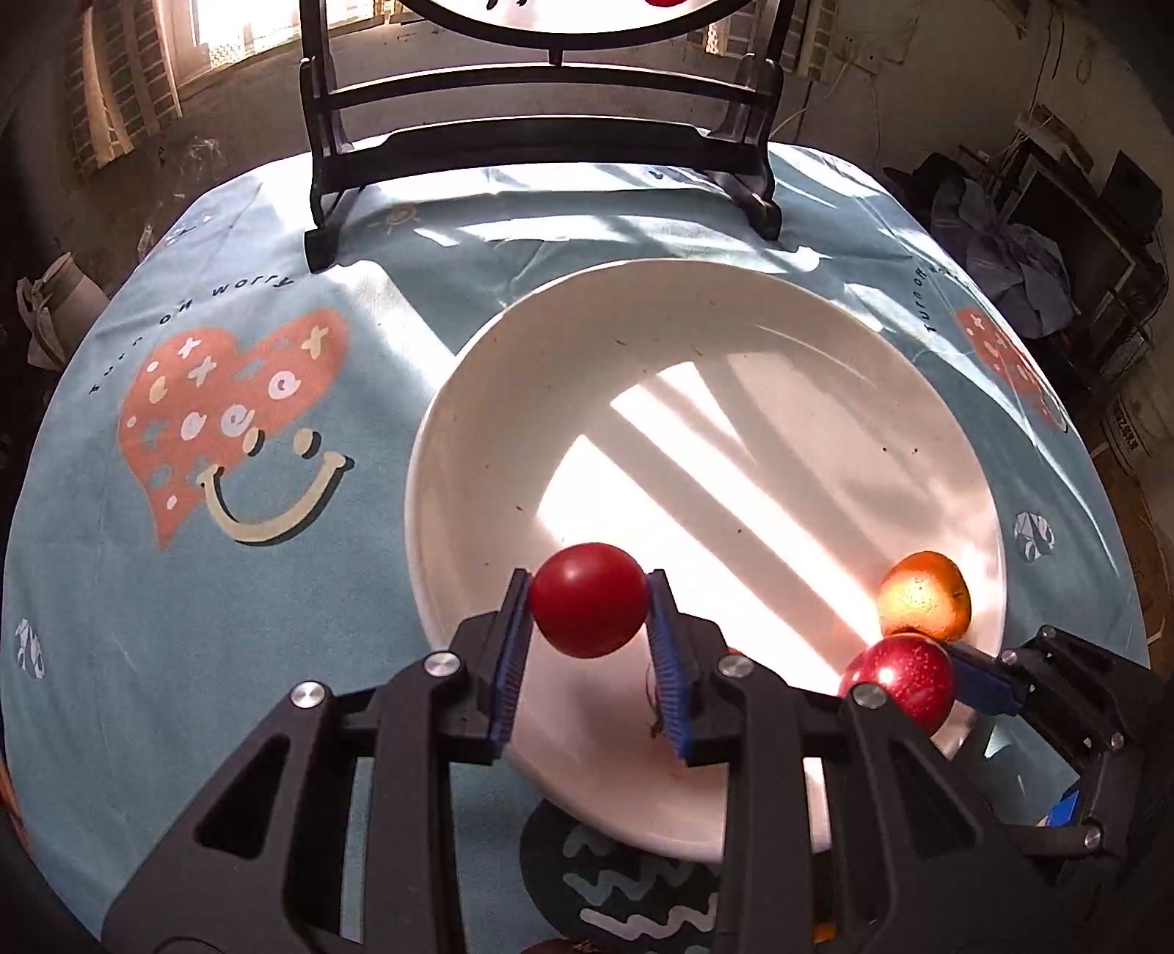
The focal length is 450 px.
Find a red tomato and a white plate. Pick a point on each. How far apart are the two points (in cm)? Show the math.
Red tomato: at (589, 611), depth ≈ 10.4 cm
White plate: at (470, 412), depth ≈ 16.1 cm
Gap in the image plane ≈ 6.9 cm
Depth gap = 16.1 - 10.4 = 5.7 cm
Total distance = sqrt(gap in the image plane^2 + depth gap^2) = sqrt(6.9^2 + 5.7^2) = 8.9 cm
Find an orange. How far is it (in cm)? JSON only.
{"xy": [927, 596], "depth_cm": 12.4}
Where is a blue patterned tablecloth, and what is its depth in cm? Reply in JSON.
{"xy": [221, 412], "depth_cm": 17.2}
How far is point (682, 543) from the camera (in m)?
0.164
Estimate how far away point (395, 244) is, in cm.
24.8
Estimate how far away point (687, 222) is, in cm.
29.5
